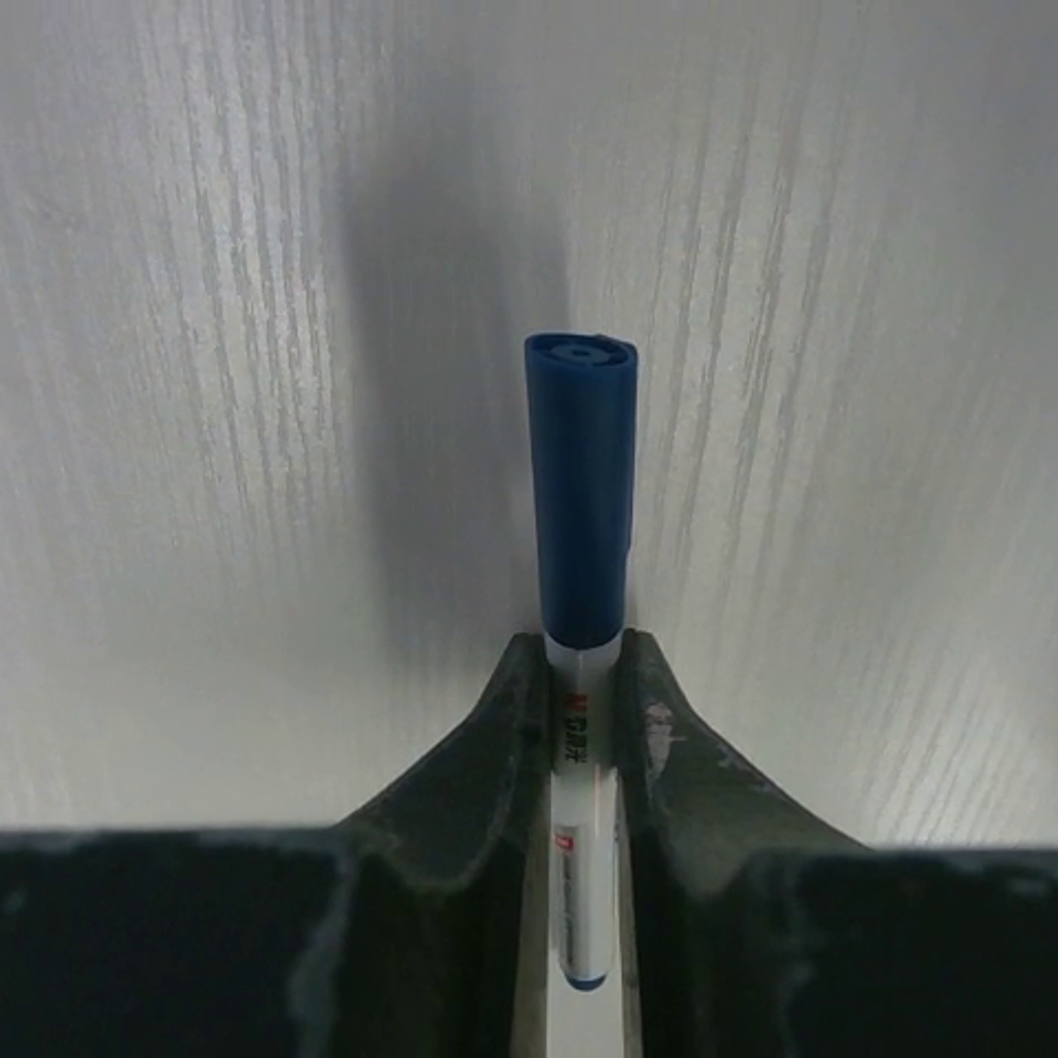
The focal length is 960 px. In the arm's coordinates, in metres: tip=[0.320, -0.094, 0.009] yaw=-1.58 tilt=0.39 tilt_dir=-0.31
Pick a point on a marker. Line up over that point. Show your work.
Marker: pixel (580, 364)
Where the gripper would land: (587, 650)
Gap right in the image ≈ -0.004 m
Gap up in the image ≈ 0.058 m
Image right, in the arm's axes = (cos(yaw), sin(yaw)) = (cos(-1.58), sin(-1.58)) = (-0.009, -1.000)
Image up, in the arm's axes = (-sin(yaw), cos(yaw)) = (1.000, -0.009)
Move = gap right * image right + gap up * image up = -0.004 * (-0.009, -1.000) + 0.058 * (1.000, -0.009) = (0.058, 0.003) m
Target = tip + move = (0.320, -0.094) + (0.058, 0.003) = (0.378, -0.091) m
Length of the move = sqrt(0.058^2 + 0.003^2) = 0.058 m
Already lined up (within 0.02 m)? 0.058 >= 0.02, so no
